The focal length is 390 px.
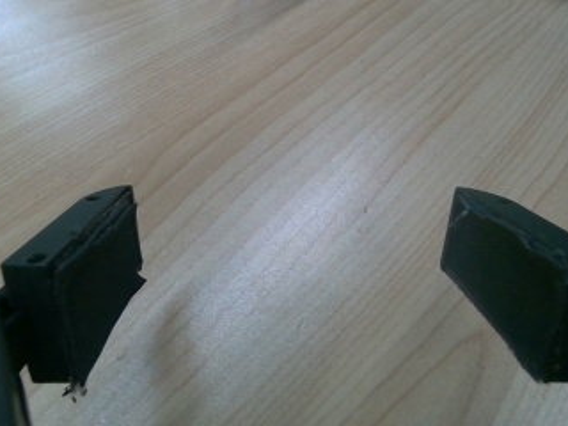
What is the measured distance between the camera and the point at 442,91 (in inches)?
7.12

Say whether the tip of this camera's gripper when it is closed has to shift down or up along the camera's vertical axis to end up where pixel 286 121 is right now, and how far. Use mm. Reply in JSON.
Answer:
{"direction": "up", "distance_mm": 41}

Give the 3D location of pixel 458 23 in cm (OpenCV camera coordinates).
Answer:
(9.3, -10.1, 20.8)

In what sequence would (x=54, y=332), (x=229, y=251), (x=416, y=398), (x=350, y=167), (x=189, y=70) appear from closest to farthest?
(x=54, y=332) → (x=416, y=398) → (x=229, y=251) → (x=350, y=167) → (x=189, y=70)

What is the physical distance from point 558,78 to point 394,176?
0.350ft

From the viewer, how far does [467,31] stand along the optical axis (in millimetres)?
205

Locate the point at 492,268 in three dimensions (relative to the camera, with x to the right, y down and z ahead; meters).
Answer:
(0.045, 0.012, 0.086)

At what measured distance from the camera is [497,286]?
8.5cm

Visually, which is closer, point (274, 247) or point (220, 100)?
point (274, 247)

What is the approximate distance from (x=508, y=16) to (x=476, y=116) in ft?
0.27

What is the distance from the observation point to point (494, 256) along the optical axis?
0.09 meters

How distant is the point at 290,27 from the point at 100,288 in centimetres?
17.0

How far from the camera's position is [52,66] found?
0.581 ft

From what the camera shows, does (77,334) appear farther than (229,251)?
No

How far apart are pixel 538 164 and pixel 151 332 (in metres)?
0.16

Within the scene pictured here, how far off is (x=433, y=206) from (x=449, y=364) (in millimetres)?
57

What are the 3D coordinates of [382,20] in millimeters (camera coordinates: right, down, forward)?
(52, -103, 206)

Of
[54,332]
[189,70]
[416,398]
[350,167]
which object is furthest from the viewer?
[189,70]

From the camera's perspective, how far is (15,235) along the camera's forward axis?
0.437 ft

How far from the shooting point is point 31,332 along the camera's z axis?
0.07 metres

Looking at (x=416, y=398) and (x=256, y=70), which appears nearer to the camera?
(x=416, y=398)

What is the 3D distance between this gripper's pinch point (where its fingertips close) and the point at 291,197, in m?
0.04

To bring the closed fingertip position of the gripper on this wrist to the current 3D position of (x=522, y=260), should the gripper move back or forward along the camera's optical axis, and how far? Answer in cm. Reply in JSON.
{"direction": "back", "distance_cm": 3.5}

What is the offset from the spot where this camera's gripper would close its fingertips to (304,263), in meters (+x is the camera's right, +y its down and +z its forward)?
(0.002, 0.016, 0.022)

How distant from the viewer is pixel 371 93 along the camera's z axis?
0.18 metres

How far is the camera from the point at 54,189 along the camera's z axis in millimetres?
144

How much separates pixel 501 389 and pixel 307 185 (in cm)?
9.1
